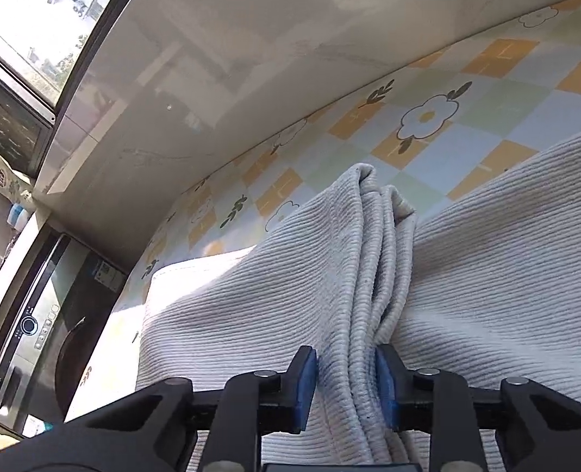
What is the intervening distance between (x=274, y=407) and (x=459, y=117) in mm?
235

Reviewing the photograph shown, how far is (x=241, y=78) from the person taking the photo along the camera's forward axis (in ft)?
1.517

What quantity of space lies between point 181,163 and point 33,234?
658 mm

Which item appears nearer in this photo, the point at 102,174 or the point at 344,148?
the point at 344,148

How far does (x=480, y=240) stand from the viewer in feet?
0.533

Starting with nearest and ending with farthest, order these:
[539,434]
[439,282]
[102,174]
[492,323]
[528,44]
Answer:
[539,434] → [492,323] → [439,282] → [528,44] → [102,174]

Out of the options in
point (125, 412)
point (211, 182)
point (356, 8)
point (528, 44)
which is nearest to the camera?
point (125, 412)

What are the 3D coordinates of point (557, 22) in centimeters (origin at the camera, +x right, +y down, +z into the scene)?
(20.0, -17.2, 23.3)

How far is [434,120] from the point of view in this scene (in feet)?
0.884

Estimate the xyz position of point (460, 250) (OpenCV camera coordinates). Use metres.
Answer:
(0.074, 0.006, 0.168)

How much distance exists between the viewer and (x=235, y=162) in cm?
56.8

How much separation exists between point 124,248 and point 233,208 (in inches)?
27.50

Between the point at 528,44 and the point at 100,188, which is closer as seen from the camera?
the point at 528,44

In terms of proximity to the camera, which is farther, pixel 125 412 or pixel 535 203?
pixel 535 203

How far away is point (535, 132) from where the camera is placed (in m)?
0.192

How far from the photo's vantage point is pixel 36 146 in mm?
987

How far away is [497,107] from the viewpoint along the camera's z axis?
228 millimetres

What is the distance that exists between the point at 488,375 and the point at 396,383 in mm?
40

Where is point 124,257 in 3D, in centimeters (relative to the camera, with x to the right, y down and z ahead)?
(-47.6, 5.6, 109.0)

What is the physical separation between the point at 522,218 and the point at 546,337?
5.8 cm

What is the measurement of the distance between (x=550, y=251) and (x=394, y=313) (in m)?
0.067

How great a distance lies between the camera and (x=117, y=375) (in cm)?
45.2

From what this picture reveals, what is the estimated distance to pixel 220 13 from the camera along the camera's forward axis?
39.2 centimetres
